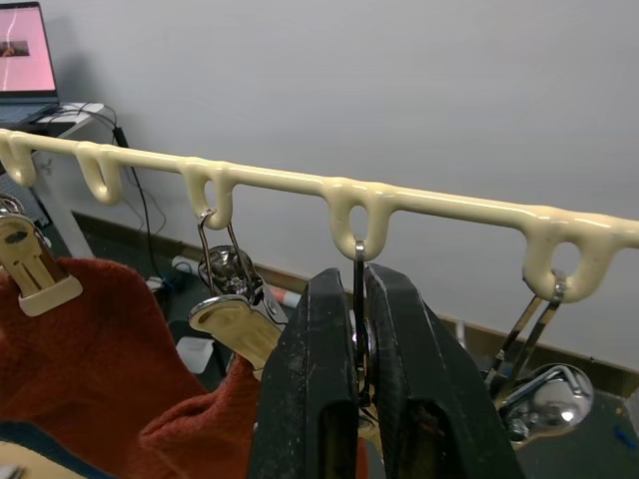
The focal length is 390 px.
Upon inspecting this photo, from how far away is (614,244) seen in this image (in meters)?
0.086

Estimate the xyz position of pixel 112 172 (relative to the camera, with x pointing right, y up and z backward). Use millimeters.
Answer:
(-74, 23, -136)

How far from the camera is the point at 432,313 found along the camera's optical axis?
0.076 m

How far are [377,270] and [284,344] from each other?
30 mm

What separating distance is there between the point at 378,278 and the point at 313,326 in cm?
2.2

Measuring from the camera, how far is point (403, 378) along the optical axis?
0.063 meters

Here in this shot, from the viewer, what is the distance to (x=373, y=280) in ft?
0.289

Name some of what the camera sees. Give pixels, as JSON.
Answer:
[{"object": "clip", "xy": [358, 299]}]

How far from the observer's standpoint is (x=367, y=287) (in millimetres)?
91

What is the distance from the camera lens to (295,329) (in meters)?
0.074

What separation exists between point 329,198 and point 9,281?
13.0 cm

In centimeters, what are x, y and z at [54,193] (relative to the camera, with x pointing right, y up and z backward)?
(-65.1, 10.9, -93.9)

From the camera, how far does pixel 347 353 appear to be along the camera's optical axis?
0.215 feet

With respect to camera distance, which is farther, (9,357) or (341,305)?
(9,357)

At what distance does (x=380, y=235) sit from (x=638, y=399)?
1.147 meters

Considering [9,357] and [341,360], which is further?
[9,357]

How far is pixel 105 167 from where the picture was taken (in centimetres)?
13.4
